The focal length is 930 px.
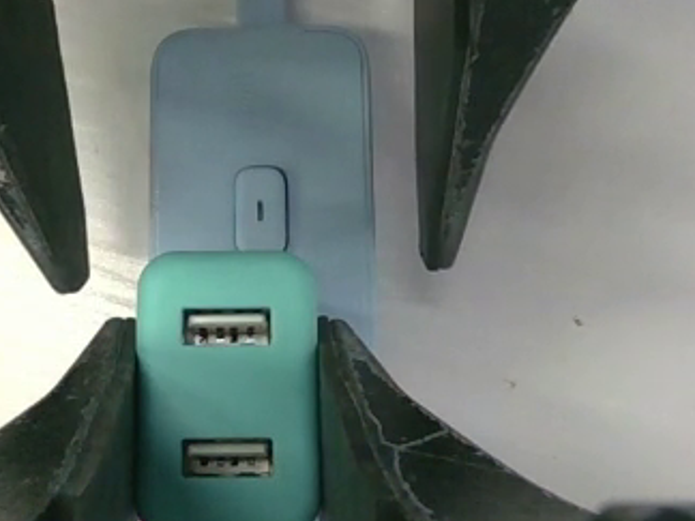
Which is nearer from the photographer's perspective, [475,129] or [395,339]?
[475,129]

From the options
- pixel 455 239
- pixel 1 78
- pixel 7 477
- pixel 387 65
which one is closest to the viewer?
pixel 7 477

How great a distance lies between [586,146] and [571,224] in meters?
0.018

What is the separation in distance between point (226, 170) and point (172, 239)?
17 millimetres

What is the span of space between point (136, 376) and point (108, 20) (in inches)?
4.66

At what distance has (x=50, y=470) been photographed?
0.083 metres

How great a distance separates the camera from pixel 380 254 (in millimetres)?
217

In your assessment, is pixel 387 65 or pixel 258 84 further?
pixel 387 65

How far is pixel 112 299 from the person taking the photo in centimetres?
21.7

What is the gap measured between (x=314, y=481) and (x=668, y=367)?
0.398 ft

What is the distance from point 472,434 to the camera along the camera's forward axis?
22.1 cm

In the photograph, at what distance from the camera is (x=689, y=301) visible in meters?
0.220

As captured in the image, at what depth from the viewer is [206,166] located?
0.601 ft

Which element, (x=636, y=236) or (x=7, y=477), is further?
(x=636, y=236)

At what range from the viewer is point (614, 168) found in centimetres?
21.7

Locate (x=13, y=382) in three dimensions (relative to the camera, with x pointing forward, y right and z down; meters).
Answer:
(0.218, -0.081, 0.030)

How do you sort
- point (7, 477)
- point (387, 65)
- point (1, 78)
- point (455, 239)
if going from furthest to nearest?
point (387, 65) → point (455, 239) → point (1, 78) → point (7, 477)

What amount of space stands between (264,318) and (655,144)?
0.406 feet

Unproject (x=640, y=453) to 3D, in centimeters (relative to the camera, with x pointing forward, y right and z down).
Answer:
(22.2, 6.6, 4.4)

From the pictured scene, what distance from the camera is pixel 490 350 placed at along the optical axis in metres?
0.220

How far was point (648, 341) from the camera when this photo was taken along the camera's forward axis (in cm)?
22.0

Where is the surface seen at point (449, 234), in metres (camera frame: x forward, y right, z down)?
(0.174, 0.018, -0.005)

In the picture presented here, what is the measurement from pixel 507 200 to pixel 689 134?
1.68 inches
